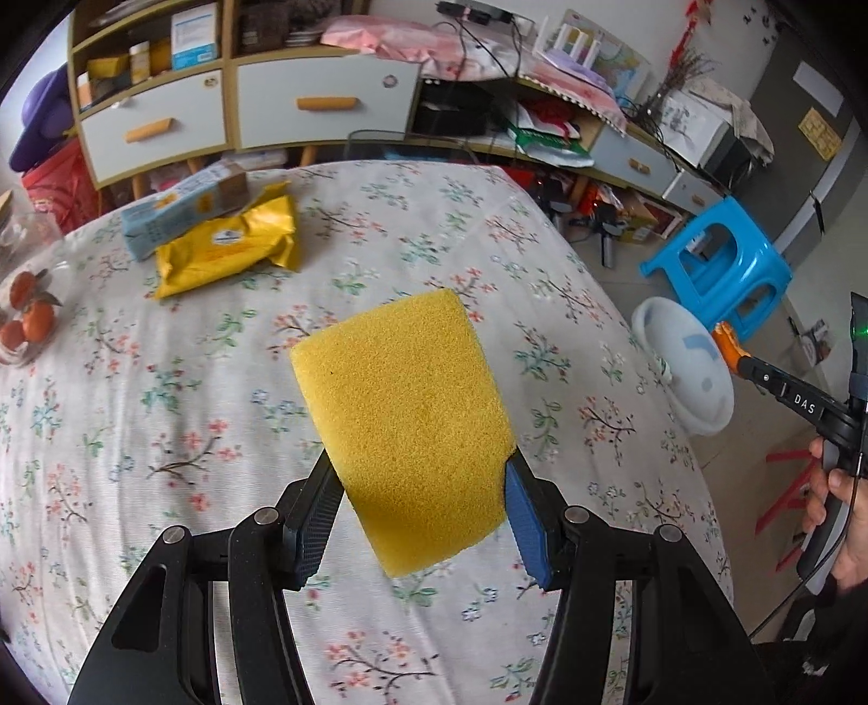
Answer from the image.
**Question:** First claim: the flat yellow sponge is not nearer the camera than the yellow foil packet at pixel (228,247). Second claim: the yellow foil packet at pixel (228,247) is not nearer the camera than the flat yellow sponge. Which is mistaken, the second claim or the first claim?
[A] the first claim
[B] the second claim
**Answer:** [A] the first claim

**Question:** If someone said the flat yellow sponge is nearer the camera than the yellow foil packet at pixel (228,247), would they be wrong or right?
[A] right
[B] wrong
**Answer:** [A] right

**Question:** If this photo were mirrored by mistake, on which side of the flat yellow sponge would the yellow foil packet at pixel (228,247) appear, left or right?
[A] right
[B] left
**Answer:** [A] right

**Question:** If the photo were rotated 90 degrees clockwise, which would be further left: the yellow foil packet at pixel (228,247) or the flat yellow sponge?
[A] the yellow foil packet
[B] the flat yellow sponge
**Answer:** [B] the flat yellow sponge

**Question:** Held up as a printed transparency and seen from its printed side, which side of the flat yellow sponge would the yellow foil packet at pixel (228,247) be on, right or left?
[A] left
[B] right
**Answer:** [A] left

